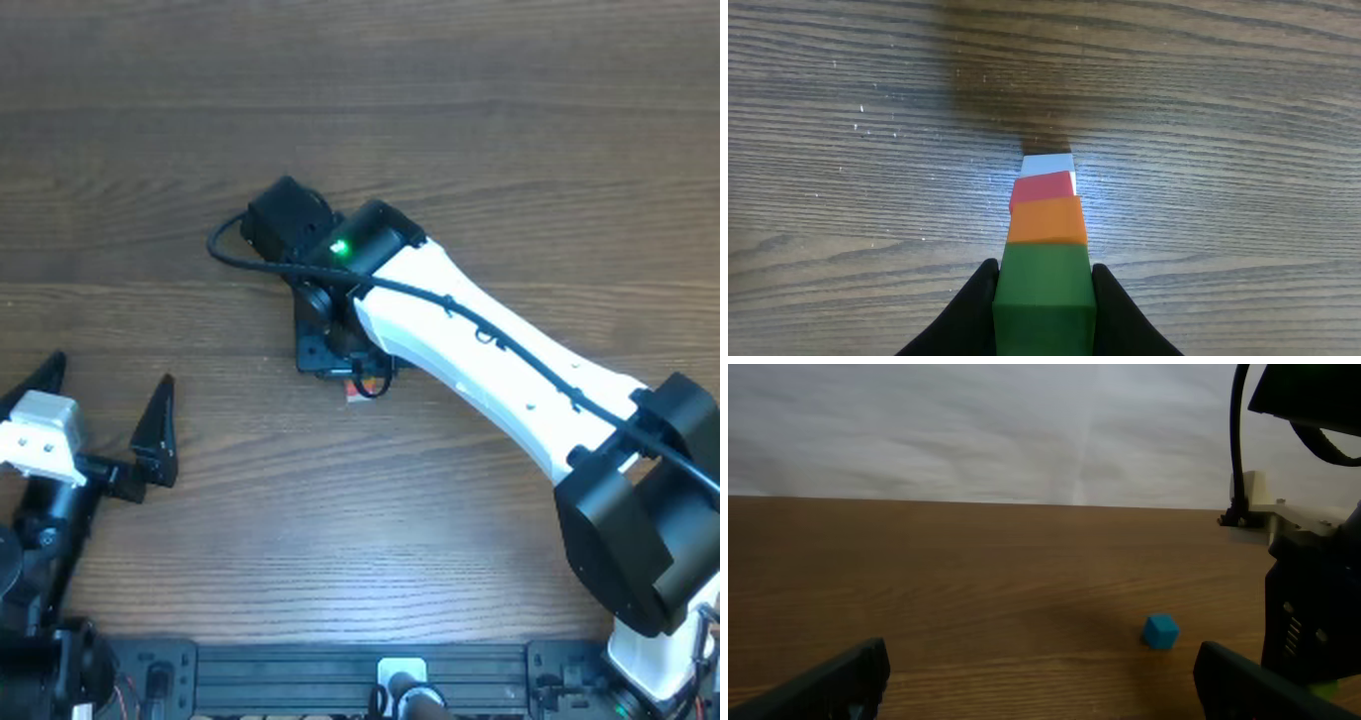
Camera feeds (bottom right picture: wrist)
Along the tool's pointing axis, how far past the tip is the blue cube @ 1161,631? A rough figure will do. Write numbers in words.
Twenty centimetres.
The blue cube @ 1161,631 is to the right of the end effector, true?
Yes.
